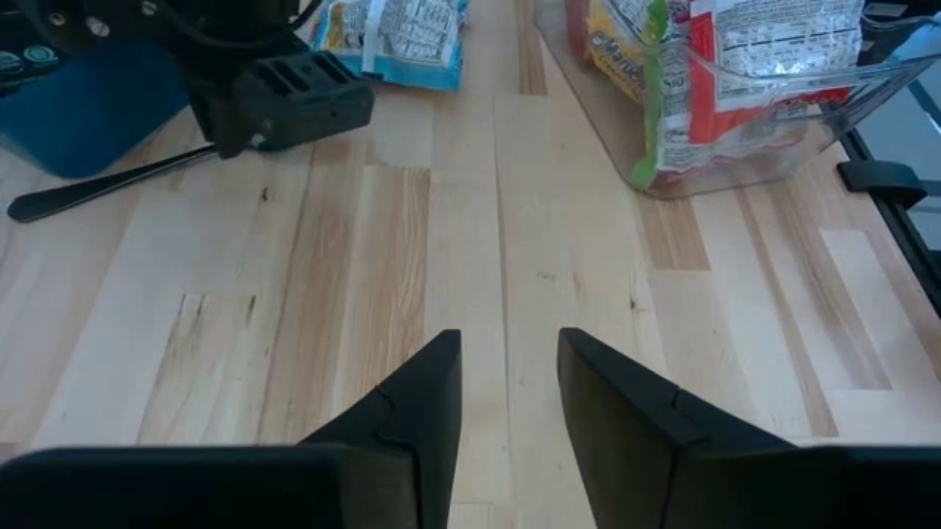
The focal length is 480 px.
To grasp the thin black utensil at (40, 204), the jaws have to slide left.
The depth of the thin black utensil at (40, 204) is 28 cm.
